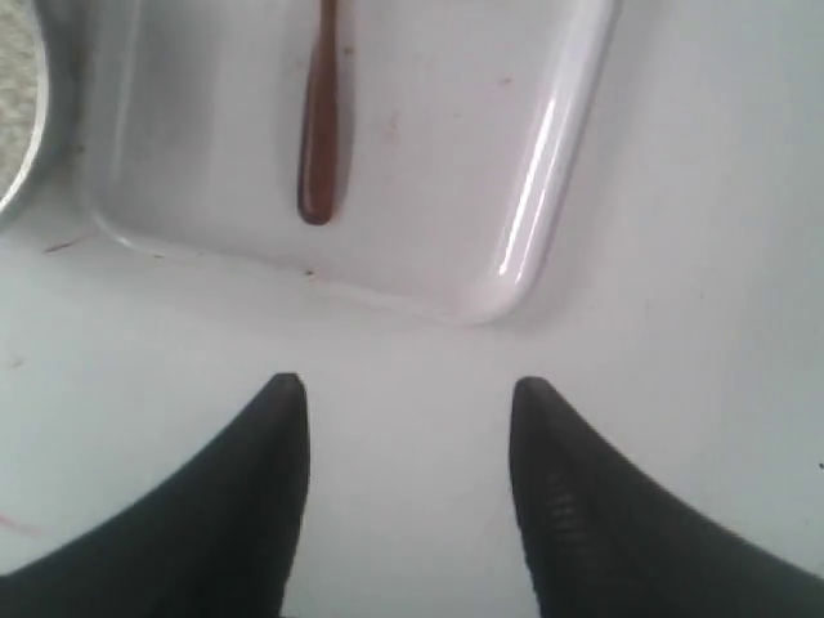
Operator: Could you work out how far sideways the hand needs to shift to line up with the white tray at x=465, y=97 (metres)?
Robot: 0.027 metres right
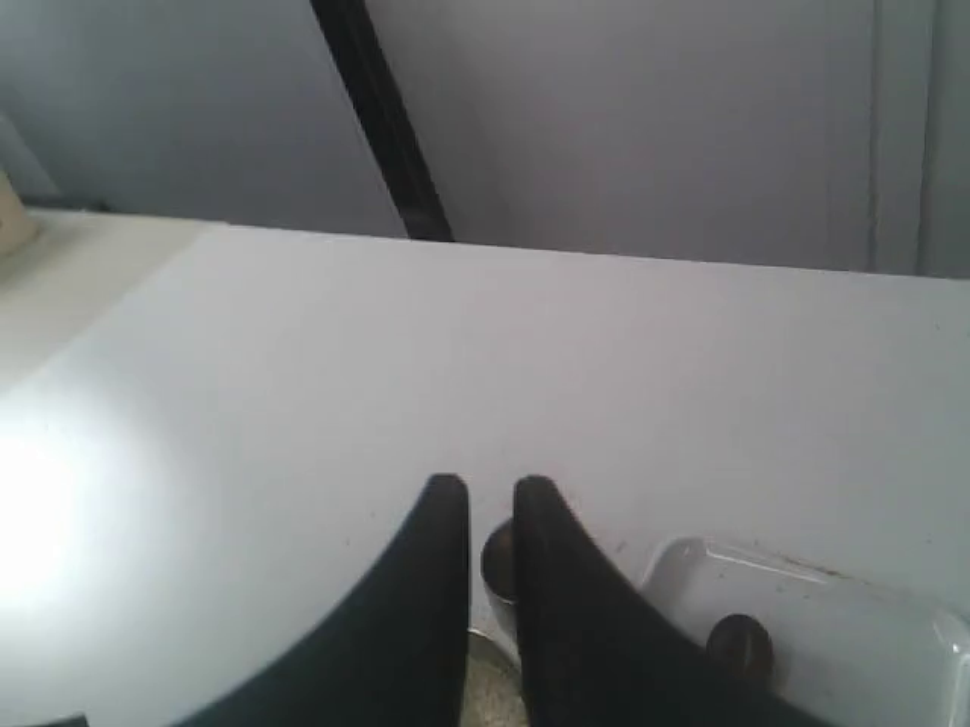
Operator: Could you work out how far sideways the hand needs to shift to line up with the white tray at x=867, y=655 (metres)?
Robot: 0.237 metres right
